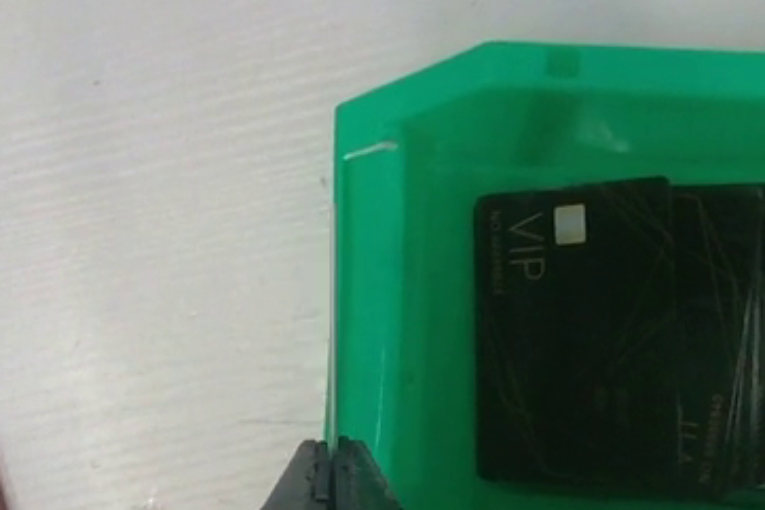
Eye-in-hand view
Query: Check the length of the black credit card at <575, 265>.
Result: around 87mm
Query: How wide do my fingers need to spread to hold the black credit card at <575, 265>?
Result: around 58mm
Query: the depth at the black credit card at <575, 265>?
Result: around 241mm
